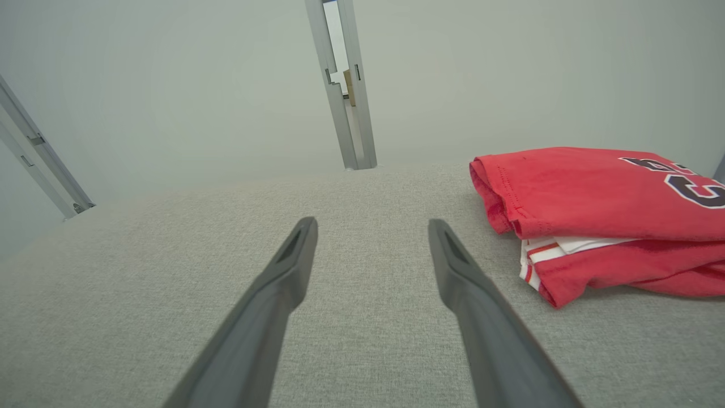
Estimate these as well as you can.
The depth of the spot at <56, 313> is 294 millimeters.
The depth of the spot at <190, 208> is 451 millimeters.
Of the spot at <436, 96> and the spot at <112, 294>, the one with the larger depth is the spot at <436, 96>.
